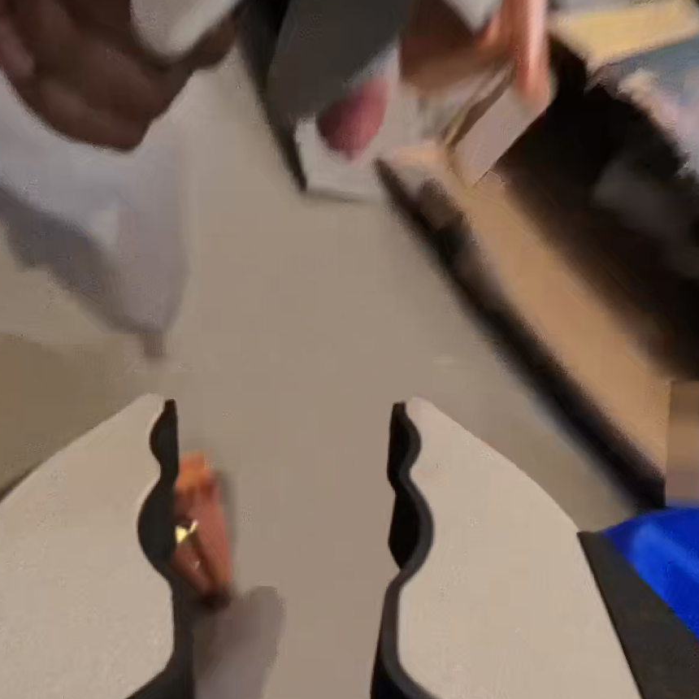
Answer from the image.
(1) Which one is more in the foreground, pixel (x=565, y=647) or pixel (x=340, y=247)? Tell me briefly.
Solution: Pixel (x=565, y=647) is closer to the camera.
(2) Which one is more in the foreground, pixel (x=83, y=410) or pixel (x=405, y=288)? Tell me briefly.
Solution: Pixel (x=83, y=410) is closer to the camera.
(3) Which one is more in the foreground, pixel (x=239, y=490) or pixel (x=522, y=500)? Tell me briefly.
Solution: Pixel (x=522, y=500) is closer to the camera.
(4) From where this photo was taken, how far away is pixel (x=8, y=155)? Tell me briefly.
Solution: Roughly 8.8 inches.
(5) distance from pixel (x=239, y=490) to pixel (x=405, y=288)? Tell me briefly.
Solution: It's about 5.6 inches.
